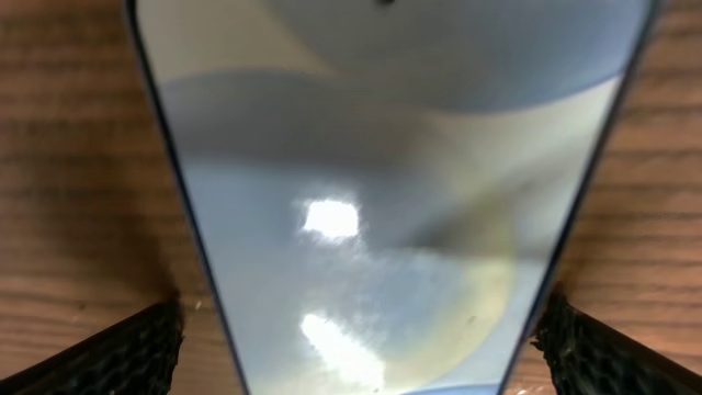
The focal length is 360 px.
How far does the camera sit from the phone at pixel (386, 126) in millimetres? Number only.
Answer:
67
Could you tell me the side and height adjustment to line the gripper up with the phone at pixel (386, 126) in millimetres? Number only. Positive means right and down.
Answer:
[7, -55]
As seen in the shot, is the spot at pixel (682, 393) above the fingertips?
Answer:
no
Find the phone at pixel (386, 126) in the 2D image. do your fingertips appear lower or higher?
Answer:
lower
